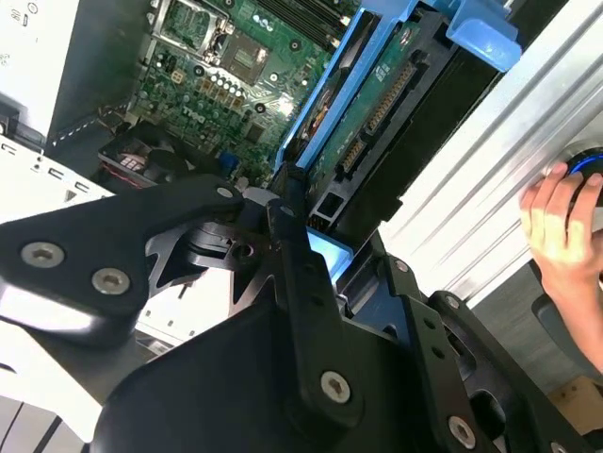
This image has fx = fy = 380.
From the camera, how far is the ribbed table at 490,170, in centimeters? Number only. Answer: 45.0
